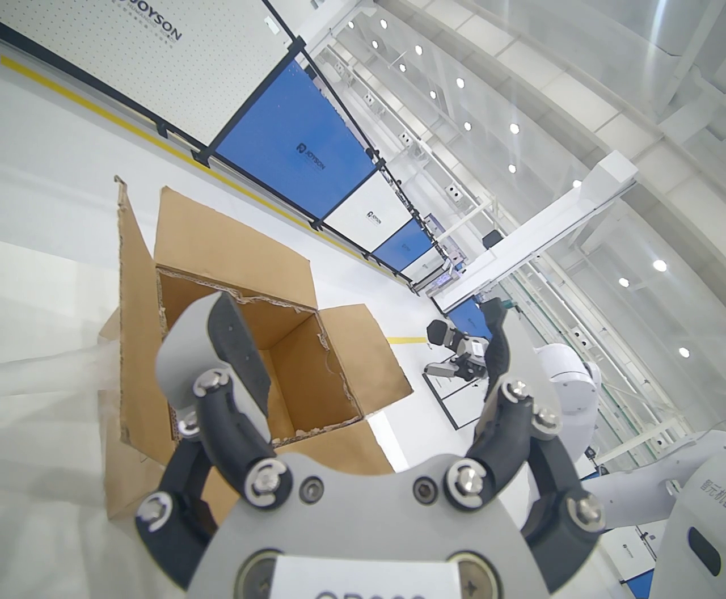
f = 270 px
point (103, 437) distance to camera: 29.8 cm
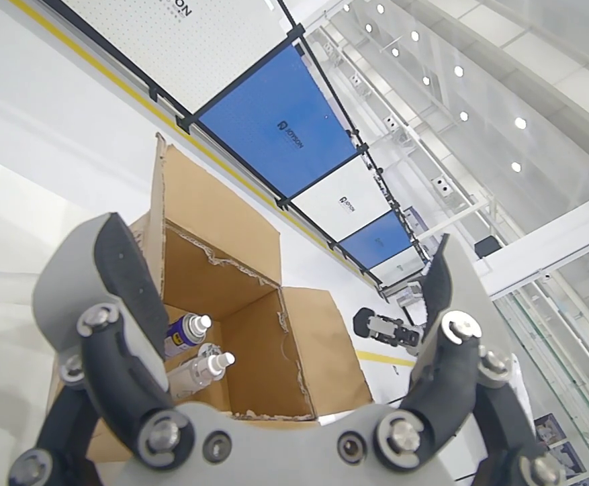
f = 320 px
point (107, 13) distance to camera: 178.5 cm
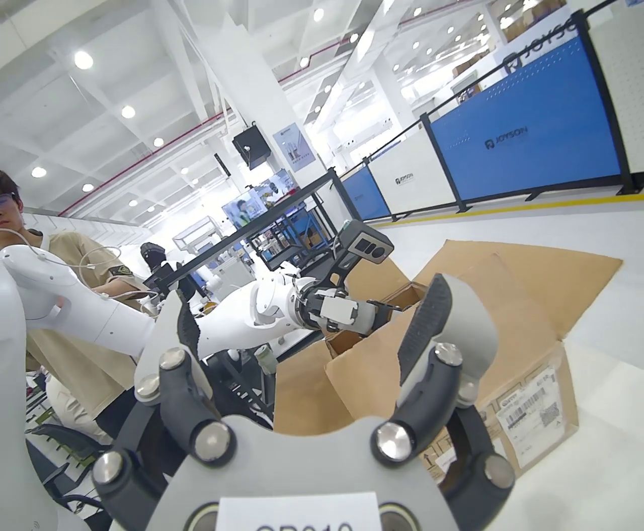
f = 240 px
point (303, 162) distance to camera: 313.7 cm
